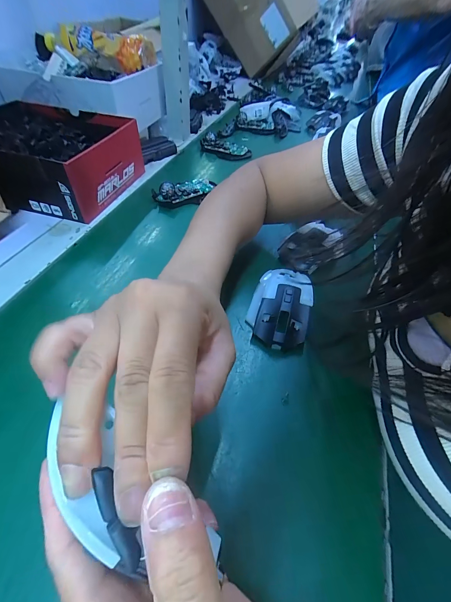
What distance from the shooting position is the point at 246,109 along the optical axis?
0.675 meters

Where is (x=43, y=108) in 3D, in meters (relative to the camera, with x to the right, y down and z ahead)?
(-0.326, -0.344, 0.497)

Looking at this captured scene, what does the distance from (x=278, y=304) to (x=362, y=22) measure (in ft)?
2.835

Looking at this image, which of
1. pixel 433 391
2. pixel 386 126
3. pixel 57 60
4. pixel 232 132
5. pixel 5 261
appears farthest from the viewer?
pixel 232 132

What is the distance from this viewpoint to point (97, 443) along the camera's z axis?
0.360 ft

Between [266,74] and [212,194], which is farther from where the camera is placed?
[266,74]

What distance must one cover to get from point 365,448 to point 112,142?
0.499m

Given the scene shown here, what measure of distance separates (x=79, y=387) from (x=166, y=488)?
0.050 m

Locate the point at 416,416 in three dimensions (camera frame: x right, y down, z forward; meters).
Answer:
(0.124, 0.075, 0.183)

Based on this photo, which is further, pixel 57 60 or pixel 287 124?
pixel 287 124

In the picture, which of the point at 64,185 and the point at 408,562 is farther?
the point at 64,185

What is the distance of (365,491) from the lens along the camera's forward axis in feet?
0.748

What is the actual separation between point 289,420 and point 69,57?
71.5 centimetres

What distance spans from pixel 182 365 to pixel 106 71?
670 mm

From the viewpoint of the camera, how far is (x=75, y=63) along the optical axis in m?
0.518

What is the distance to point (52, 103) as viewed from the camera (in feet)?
1.620

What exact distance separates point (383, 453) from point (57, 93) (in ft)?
2.273

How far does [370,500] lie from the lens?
0.734ft

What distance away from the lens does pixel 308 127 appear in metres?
0.694

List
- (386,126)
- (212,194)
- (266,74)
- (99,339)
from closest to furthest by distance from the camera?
(99,339) → (386,126) → (212,194) → (266,74)

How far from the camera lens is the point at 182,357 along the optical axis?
4.48 inches

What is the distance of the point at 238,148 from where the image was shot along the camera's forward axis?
590mm
